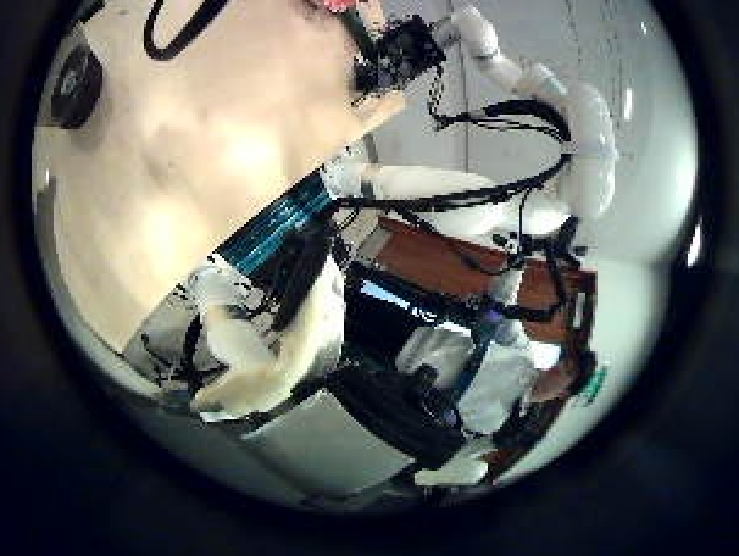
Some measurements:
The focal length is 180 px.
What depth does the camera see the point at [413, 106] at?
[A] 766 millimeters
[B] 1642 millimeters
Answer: A
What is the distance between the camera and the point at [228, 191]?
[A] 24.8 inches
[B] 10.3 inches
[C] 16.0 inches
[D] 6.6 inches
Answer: B
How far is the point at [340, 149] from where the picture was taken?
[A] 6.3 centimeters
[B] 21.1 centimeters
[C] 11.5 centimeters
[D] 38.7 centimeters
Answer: D
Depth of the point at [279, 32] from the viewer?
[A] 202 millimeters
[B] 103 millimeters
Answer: B
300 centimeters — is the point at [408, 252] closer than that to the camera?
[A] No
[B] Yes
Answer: B
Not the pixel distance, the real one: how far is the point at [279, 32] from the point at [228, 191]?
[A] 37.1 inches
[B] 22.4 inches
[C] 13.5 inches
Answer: C
